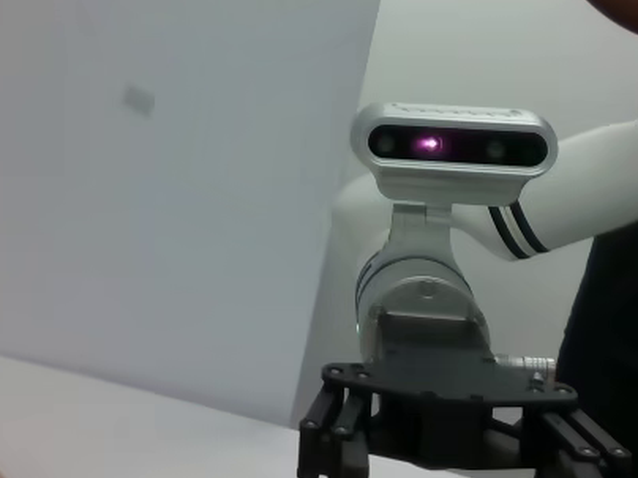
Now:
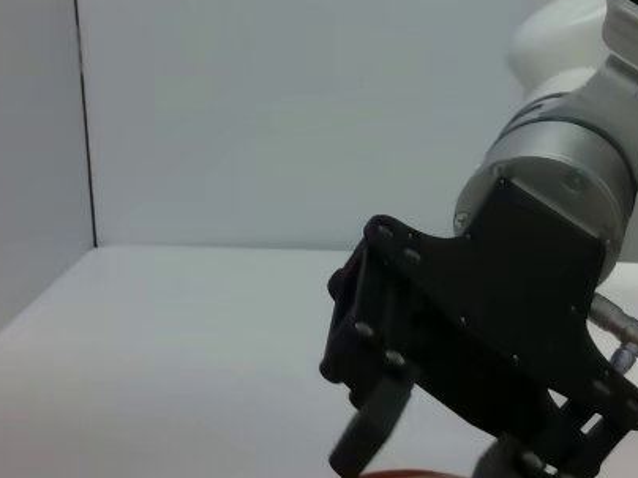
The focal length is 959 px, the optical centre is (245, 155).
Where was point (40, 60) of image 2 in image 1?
out of view
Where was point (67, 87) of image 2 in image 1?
out of view
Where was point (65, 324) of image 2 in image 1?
out of view
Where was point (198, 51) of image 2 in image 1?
[35, 162]
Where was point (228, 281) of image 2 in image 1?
out of view
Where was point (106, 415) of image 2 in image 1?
out of view
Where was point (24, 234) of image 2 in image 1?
out of view
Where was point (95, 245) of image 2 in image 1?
out of view
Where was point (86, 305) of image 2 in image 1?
out of view
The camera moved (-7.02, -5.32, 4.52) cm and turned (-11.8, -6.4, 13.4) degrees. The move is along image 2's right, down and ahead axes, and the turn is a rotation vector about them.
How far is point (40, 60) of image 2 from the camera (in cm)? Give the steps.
Match in image 1: out of view, so can't triangulate
Estimated depth ~ 81.0 cm
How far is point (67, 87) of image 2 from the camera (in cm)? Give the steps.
Match in image 1: out of view, so can't triangulate
Estimated depth ~ 86.6 cm
